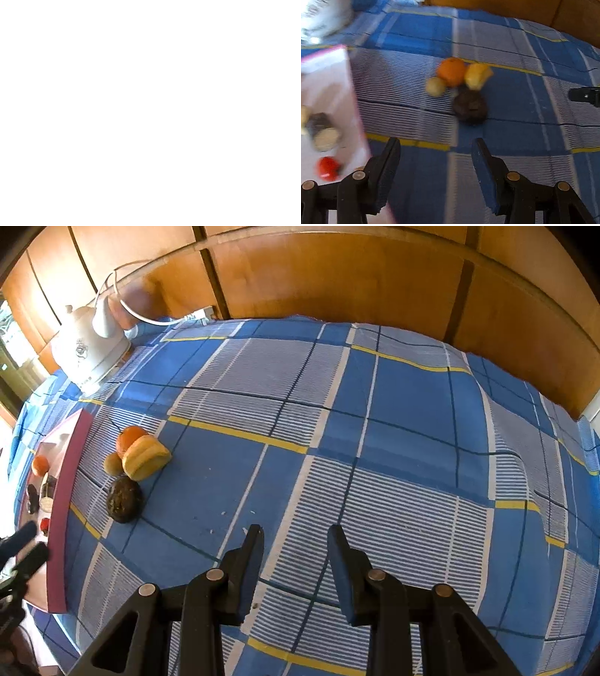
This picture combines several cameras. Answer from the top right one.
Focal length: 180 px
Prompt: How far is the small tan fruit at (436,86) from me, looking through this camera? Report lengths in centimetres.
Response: 22.1 centimetres

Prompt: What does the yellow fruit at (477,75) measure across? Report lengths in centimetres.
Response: 3.0 centimetres

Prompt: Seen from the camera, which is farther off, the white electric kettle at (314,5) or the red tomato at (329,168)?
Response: The white electric kettle

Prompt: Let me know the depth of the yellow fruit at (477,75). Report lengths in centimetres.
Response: 21.8 centimetres

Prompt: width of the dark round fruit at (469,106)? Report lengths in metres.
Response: 0.044 metres

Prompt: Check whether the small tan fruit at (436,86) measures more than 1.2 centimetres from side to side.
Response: Yes

